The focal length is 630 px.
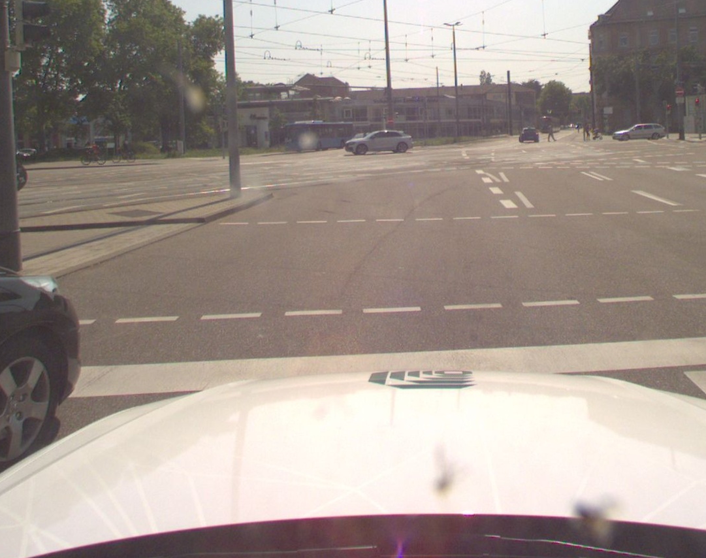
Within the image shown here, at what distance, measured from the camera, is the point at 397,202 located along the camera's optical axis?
46.4 feet

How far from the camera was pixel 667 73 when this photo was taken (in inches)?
2810

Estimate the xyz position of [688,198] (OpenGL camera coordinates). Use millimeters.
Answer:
(7246, 1606, -13047)

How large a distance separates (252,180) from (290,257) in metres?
14.7

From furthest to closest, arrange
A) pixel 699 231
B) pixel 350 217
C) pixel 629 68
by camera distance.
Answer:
pixel 629 68 → pixel 350 217 → pixel 699 231

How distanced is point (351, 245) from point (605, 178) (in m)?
12.4

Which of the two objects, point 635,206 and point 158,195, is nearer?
point 635,206

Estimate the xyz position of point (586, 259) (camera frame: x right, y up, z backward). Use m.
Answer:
(2.78, 0.21, -7.42)

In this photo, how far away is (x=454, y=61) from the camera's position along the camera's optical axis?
72.7m

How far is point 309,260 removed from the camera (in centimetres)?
790

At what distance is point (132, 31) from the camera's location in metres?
61.3

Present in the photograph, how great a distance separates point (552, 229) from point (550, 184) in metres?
8.22

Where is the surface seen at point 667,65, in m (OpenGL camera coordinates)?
(38.82, 25.25, -71.38)

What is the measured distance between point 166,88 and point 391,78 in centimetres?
3450

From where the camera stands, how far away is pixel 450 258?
25.2ft

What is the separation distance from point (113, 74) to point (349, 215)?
2400 inches

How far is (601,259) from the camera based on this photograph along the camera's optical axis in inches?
288

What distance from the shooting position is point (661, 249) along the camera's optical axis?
7.79 metres

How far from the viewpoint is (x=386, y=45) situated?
53.0 meters

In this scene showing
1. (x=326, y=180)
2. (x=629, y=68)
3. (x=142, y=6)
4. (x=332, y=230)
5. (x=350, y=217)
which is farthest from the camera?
(x=629, y=68)

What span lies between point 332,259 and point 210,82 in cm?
7232

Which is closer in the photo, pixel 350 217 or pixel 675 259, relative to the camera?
pixel 675 259

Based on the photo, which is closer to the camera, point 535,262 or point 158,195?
point 535,262
